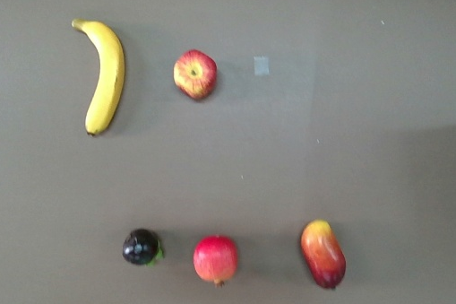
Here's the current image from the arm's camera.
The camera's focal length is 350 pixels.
### To stop the banana from being pushed sideways into the apple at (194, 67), which side of the banana should a stopper go on, right or left, as the camera sees it?
Right

### Turn the photo upside down with a half-turn. Is the apple then to the right or left of the banana?
Left

